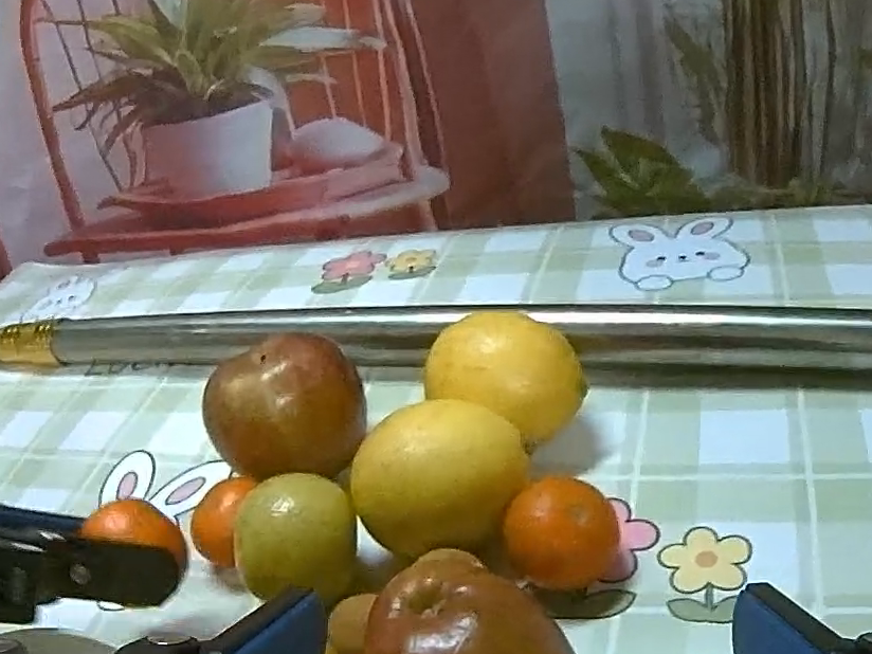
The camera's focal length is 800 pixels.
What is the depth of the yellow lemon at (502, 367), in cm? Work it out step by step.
True span ≈ 6.0 cm
Edges: (437, 337), (580, 405)
Apparent span = √((580 - 437)² + (405 - 337)²) = 158 px
Distance from the camera = focal length × true span / apparent span = 800 × 6.0 / 158 = 30.4 cm
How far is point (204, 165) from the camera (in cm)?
69.1
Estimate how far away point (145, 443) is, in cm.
36.5
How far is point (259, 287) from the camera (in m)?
0.48
